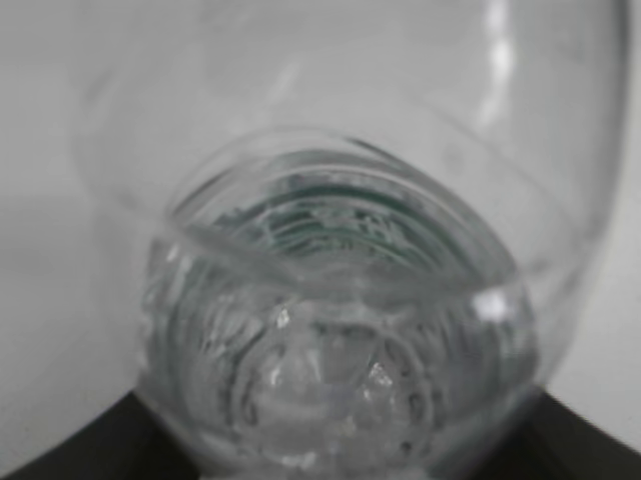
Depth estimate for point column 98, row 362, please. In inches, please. 6.5 in.
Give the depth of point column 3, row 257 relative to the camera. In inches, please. 7.5 in.
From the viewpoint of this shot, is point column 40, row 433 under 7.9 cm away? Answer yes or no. No.
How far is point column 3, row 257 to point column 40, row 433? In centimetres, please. 7.3 cm.
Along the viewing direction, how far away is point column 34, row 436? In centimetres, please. 15.1 cm.
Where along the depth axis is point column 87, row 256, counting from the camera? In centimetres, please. 18.9 cm.
